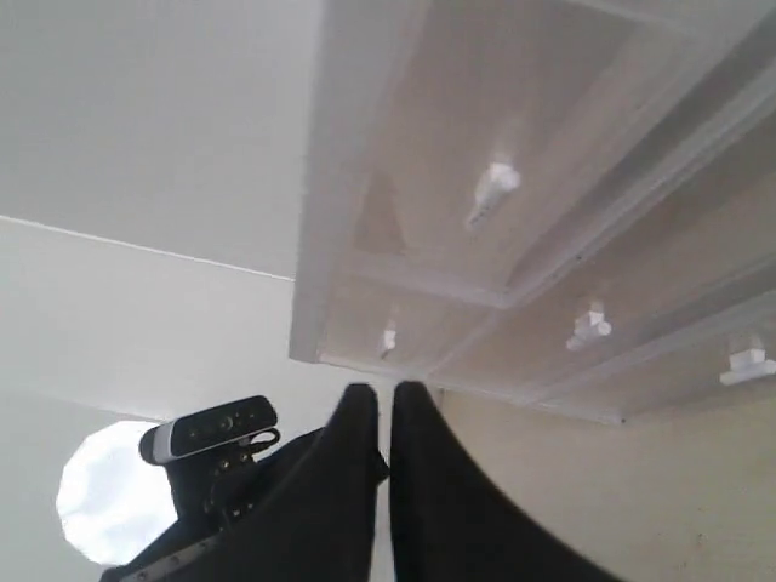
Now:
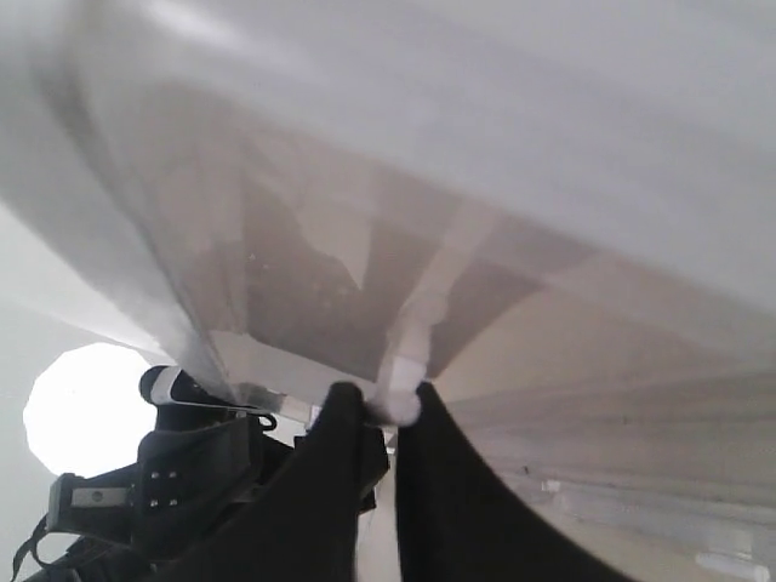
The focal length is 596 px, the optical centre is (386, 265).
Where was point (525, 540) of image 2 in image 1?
on the gripper
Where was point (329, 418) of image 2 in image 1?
on the gripper
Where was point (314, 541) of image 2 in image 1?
on the gripper
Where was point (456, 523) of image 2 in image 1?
on the gripper
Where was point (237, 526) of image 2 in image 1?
on the gripper
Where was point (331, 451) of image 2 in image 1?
on the gripper
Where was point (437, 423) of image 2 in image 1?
on the gripper
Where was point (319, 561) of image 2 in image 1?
on the gripper
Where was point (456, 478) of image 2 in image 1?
on the gripper
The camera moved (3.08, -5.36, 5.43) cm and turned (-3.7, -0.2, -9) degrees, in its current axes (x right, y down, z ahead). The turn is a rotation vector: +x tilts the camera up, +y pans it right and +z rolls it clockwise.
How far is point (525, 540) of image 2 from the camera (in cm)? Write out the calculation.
Match in image 1: it moves with the camera, so can't triangulate
Depth ≈ 6.7 cm
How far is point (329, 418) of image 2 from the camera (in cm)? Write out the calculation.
Match in image 1: it moves with the camera, so can't triangulate
Depth ≈ 9.9 cm
